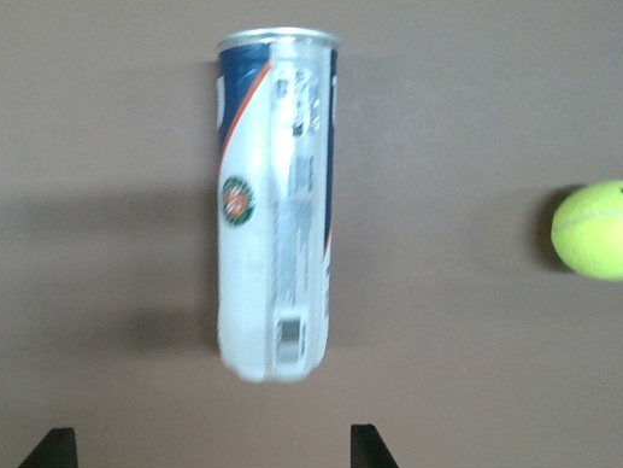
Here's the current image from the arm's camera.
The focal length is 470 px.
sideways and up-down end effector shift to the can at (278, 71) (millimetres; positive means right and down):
(31, -153)
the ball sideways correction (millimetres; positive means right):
235
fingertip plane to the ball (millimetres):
142
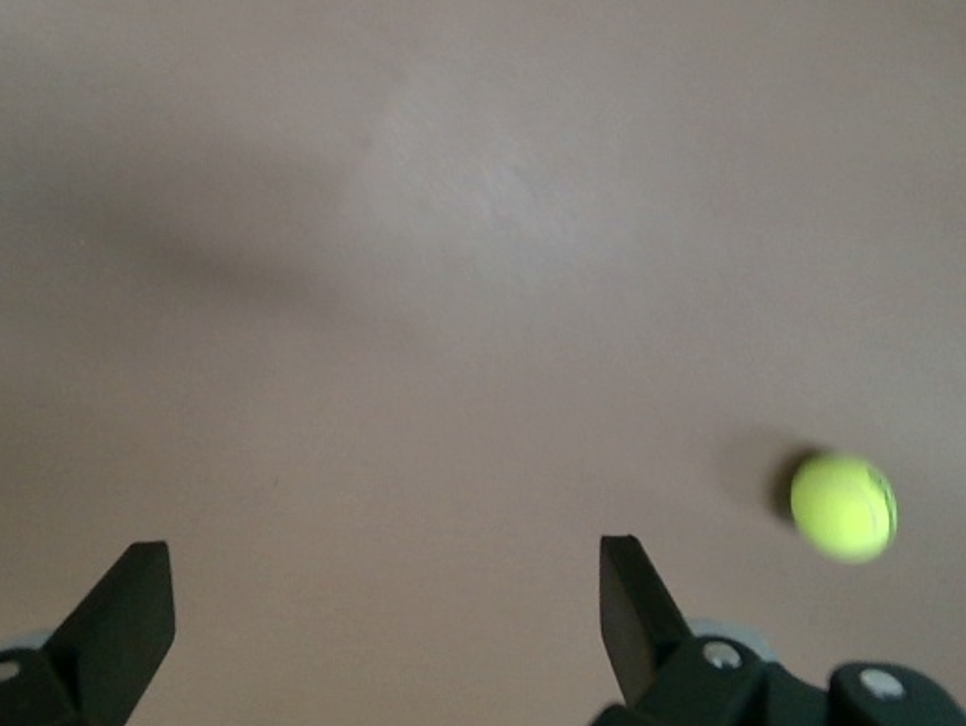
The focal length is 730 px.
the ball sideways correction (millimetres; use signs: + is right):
292
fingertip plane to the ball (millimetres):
314
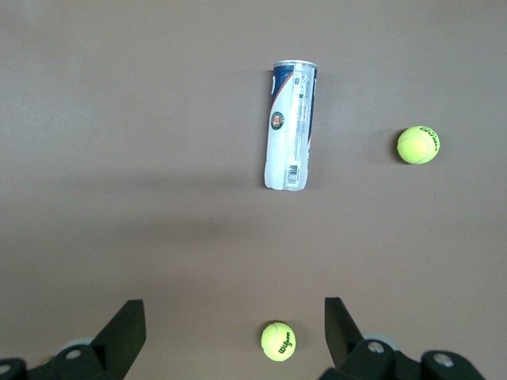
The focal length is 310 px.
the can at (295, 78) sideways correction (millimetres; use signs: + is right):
77
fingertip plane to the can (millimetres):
344
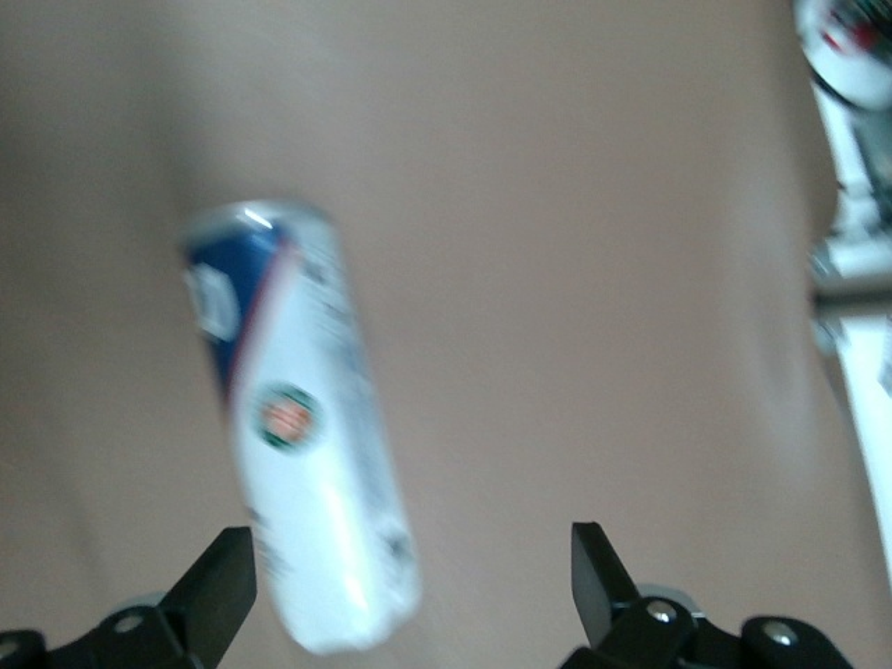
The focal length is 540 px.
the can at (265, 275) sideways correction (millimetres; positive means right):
-76
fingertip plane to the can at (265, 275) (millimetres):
105
